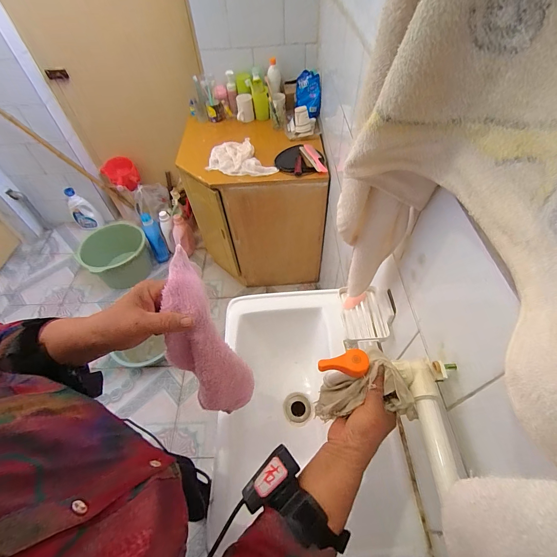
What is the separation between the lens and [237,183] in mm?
1196

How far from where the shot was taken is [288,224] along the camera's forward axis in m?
1.386

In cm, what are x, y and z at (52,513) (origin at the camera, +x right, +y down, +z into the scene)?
(-15.8, 16.4, 20.7)

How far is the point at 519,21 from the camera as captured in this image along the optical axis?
0.209 metres

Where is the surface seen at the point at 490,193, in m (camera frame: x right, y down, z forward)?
(0.193, -0.077, 0.270)

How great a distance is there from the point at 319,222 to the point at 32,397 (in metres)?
1.211

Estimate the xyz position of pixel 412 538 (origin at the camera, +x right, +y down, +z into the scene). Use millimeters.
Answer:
(204, 397, 452)

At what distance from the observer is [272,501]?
0.323m

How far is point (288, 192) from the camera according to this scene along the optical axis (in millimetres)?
1230

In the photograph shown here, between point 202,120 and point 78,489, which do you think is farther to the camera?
point 202,120

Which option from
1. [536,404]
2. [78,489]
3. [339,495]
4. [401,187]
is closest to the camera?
[536,404]

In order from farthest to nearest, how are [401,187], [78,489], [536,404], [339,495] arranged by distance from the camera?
[401,187] > [339,495] > [78,489] > [536,404]

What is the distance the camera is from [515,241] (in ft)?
0.825

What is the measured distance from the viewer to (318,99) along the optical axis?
51.96 inches

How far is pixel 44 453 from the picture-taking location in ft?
0.752

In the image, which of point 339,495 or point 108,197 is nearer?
point 339,495

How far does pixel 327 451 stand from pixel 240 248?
49.70 inches

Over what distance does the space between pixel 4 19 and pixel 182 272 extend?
1.948 metres

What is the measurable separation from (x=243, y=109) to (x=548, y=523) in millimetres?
1631

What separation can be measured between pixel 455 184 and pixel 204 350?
0.330 metres

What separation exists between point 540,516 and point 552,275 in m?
0.161

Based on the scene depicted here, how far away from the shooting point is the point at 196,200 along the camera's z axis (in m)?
1.747

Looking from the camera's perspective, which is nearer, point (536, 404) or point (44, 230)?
point (536, 404)
